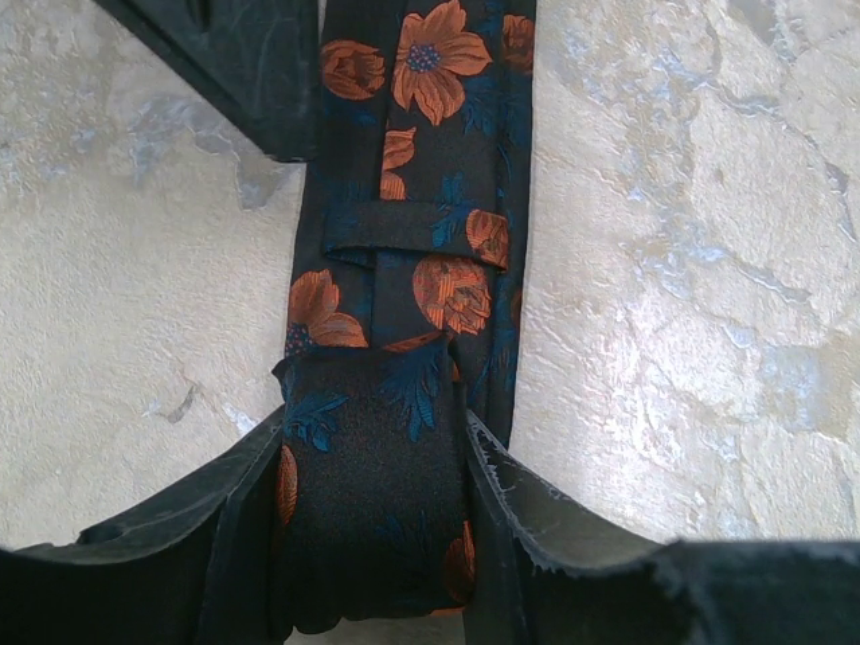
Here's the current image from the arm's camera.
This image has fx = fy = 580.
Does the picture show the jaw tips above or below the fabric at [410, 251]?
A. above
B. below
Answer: B.
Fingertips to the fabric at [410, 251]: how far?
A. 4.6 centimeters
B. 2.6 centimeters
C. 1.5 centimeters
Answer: A.
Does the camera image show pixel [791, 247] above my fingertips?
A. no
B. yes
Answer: B.
